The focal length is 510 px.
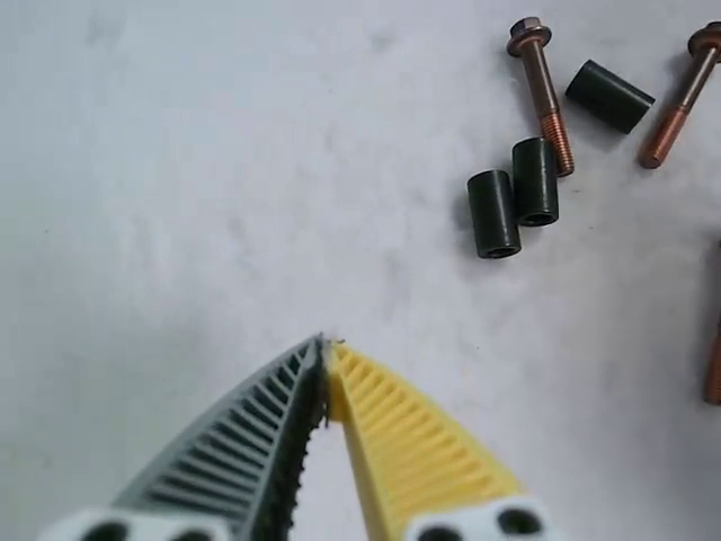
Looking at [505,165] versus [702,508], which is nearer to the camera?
[702,508]

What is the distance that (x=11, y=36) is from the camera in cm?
26.5

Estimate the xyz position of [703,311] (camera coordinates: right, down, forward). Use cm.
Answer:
(13.9, 1.7, 20.7)

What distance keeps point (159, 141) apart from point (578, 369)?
212 millimetres

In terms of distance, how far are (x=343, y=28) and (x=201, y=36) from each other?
0.072 meters

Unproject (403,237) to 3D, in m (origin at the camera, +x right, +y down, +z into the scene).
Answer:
(0.018, -0.015, 0.223)

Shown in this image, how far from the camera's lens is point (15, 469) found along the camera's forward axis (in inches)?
8.08

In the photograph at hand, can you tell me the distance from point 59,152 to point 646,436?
285 millimetres

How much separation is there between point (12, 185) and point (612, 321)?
0.905 feet

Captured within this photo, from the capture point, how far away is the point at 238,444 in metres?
0.092

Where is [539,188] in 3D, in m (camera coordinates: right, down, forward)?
(0.073, -0.034, 0.210)

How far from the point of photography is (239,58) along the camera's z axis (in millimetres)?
253

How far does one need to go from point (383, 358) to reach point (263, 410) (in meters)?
0.113

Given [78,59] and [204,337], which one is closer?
[204,337]

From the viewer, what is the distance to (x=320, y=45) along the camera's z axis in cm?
25.2

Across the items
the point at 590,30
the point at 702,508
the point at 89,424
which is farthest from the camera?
the point at 590,30

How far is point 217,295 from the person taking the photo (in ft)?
0.724

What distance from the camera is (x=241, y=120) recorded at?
0.243 m

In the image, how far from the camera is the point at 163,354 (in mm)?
215

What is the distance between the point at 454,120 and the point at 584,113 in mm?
59

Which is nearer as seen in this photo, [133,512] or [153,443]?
[133,512]

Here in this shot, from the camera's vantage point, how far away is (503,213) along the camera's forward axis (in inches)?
8.23

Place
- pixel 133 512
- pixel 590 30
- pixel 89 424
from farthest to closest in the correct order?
pixel 590 30 > pixel 89 424 > pixel 133 512
